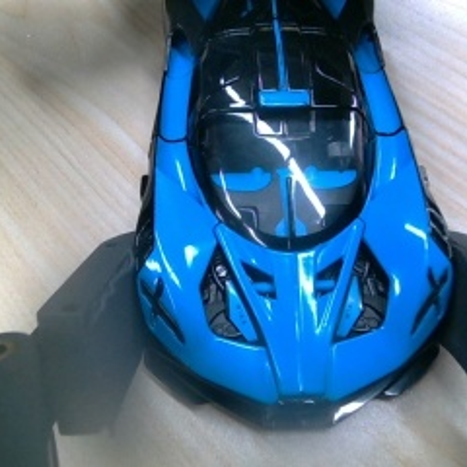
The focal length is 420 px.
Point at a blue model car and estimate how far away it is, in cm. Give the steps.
Position in the image: (294, 277)
Opposite edges: (141, 213), (438, 213)
Apparent size = 438 − 141 = 297 px
True size ≈ 5.8 cm
Distance from the camera = focal length × true size ÷ apparent size = 420 × 5.8 ÷ 297 = 8.2 cm
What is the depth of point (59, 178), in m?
0.13
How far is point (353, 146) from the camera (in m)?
0.08
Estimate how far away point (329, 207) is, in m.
0.08
